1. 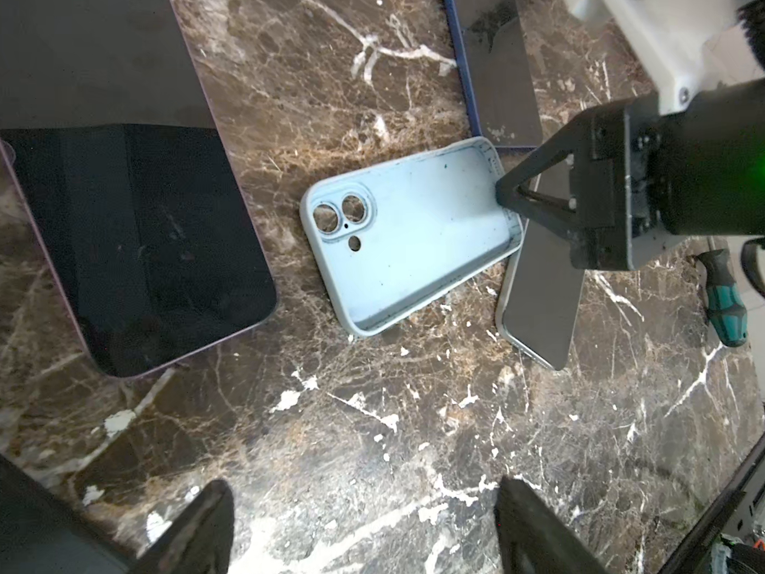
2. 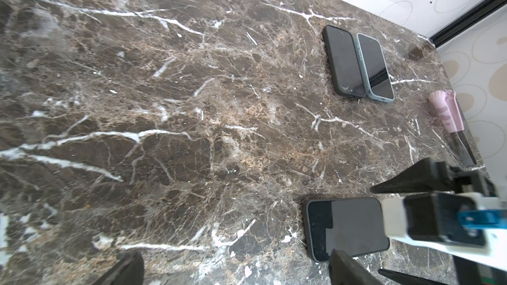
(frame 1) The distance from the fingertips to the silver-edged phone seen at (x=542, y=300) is 8 inches.
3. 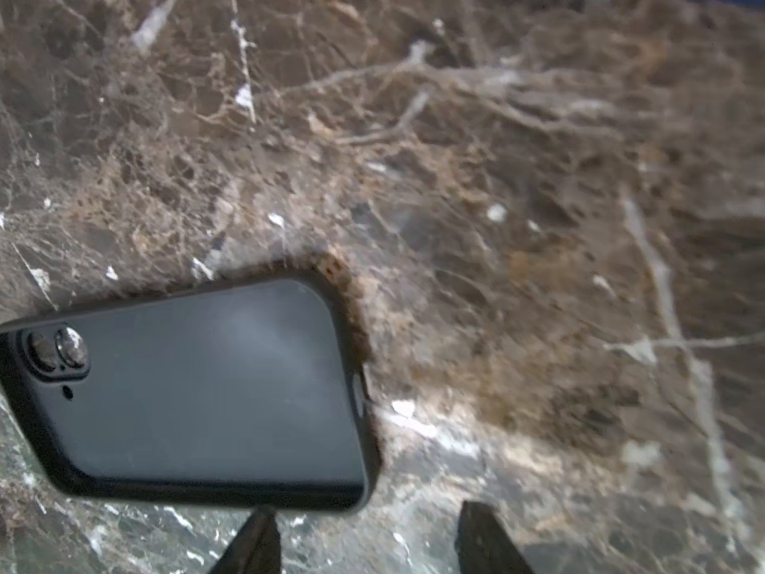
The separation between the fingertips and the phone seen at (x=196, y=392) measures 3 inches.
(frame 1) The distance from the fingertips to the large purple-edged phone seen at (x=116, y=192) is 5 inches.
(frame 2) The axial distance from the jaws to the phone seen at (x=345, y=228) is 5 inches.
